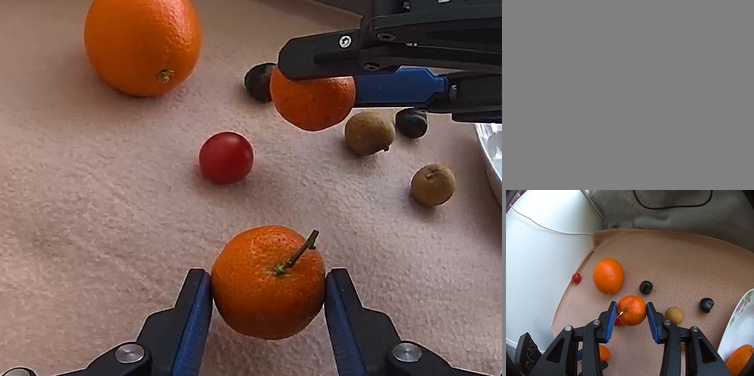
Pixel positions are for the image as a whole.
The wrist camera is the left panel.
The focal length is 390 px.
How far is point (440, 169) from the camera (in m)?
0.213
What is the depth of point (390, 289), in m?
0.166
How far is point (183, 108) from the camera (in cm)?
20.5
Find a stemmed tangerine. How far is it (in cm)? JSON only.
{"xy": [269, 282], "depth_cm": 10.7}
